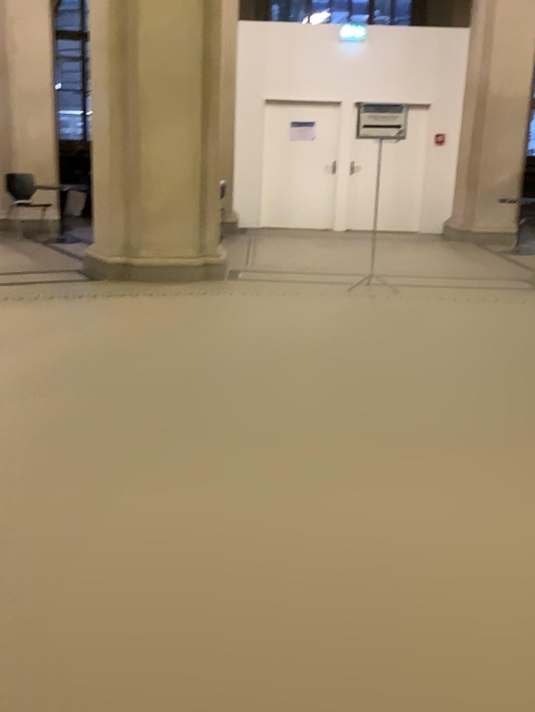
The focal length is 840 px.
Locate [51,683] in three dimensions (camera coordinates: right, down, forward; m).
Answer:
(-0.55, 0.84, 2.16)

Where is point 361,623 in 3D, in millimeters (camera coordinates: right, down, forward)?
(278, 794, 2497)

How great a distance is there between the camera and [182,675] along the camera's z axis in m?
2.22

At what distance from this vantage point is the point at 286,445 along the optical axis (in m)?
3.90

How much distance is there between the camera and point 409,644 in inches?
94.7

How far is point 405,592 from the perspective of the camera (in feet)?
8.80

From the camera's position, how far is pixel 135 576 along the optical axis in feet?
8.89

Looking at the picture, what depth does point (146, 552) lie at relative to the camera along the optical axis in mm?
2869

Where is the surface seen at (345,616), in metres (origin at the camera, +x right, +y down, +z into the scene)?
(0.23, 0.78, 2.53)

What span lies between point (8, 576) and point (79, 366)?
240 centimetres

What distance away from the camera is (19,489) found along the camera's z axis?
3.31m

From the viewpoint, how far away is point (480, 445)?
401 cm

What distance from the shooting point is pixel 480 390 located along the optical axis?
4.87 metres

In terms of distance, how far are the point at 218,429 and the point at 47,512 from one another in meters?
1.13
